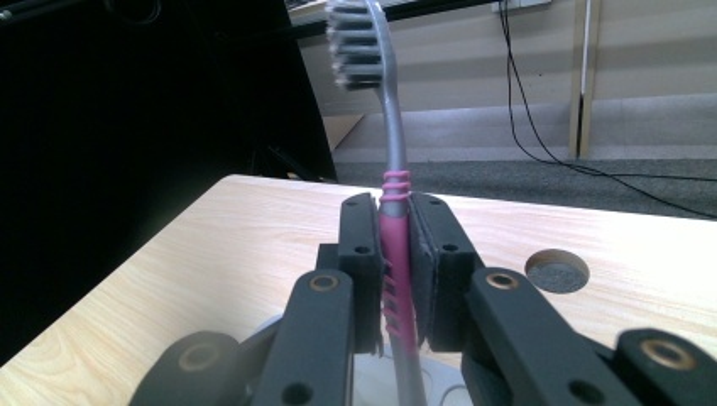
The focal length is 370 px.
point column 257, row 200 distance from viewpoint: 566 millimeters
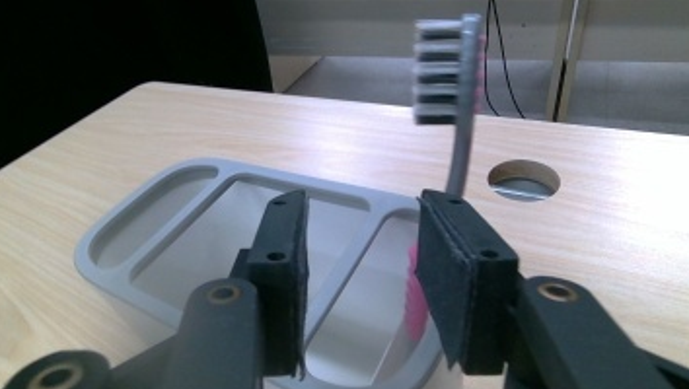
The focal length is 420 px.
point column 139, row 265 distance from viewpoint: 155 millimeters
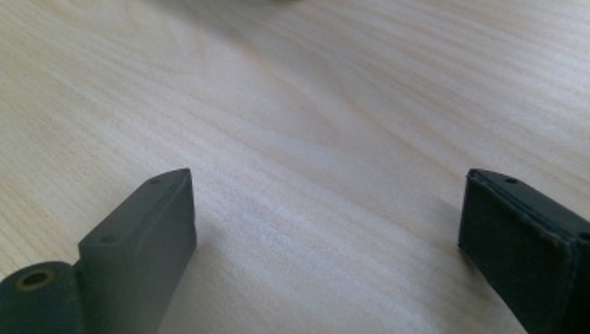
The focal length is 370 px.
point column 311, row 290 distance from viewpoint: 100 millimeters
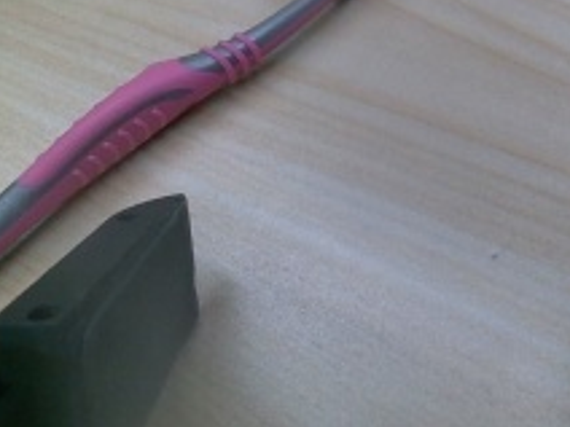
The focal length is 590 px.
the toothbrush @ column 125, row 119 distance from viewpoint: 118 millimeters
